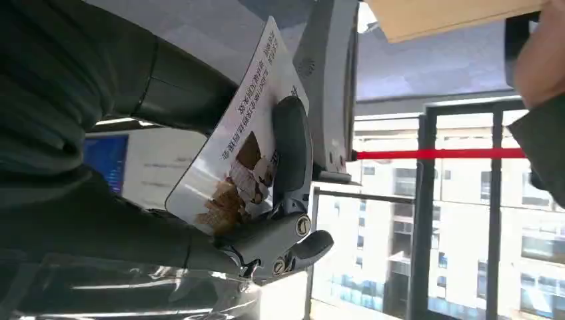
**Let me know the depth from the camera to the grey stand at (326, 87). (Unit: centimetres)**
127.2 cm

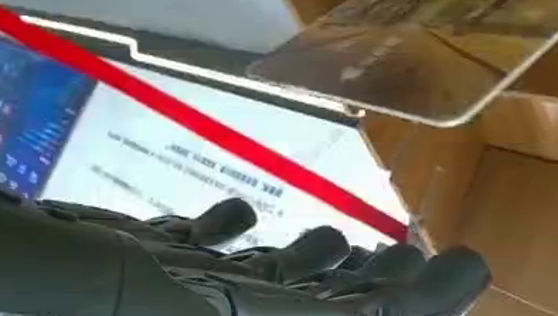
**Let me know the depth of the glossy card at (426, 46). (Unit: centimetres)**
10.2 cm

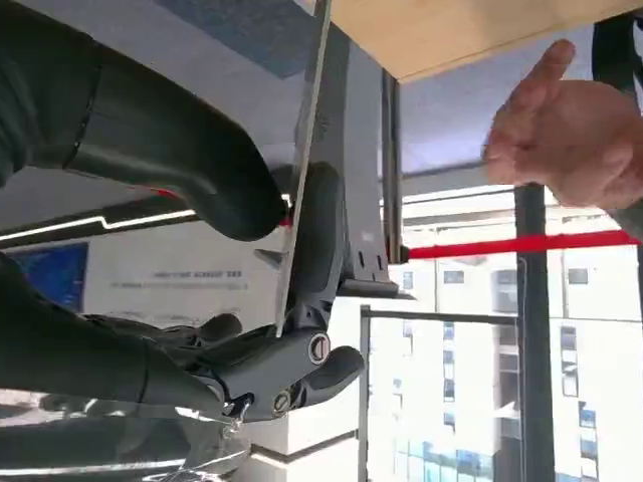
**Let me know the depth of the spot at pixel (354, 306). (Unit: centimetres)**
373.6 cm

